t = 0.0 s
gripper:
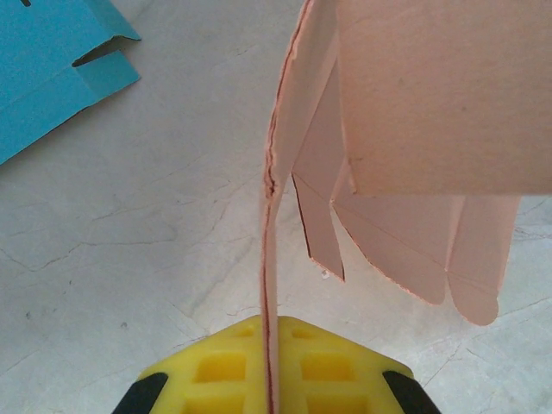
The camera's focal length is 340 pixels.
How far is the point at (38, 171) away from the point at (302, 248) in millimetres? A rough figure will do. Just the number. 186
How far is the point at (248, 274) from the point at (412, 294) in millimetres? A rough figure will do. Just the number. 113
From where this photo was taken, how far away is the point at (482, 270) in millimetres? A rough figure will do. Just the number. 235
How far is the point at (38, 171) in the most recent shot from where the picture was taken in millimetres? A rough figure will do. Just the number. 226
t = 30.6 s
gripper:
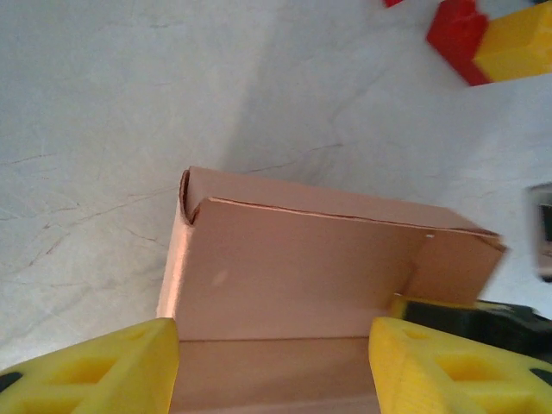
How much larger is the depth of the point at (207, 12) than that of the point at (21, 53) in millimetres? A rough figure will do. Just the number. 31
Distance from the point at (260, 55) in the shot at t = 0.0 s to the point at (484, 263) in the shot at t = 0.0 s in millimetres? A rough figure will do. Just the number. 218
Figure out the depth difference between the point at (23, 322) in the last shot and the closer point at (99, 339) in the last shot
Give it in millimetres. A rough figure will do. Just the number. 82
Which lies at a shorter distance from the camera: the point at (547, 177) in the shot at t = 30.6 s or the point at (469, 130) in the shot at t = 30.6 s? point at (469, 130) in the shot at t = 30.6 s
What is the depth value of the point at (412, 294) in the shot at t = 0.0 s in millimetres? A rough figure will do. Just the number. 231
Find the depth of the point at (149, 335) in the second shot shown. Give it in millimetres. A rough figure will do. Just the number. 78
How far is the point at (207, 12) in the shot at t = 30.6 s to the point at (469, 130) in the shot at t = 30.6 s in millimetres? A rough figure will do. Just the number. 230
